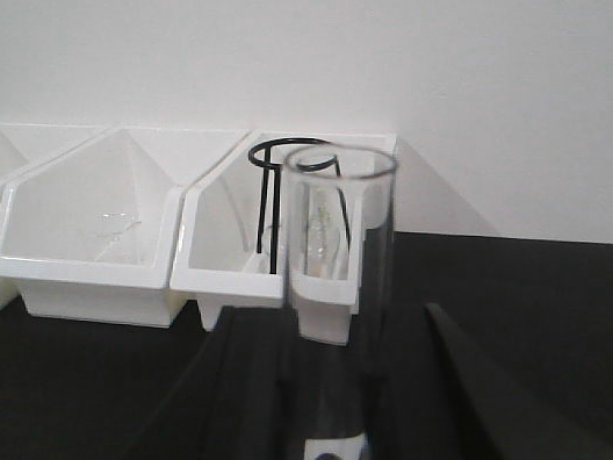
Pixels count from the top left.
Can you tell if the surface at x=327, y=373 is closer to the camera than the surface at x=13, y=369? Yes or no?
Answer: Yes
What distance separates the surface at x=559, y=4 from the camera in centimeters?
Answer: 51.3
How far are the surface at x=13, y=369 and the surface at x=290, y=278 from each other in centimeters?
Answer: 42.1
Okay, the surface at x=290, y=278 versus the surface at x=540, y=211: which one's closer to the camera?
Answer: surface at x=290, y=278
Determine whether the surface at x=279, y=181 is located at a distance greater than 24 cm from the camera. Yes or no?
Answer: Yes
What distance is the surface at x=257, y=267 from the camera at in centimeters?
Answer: 57.0
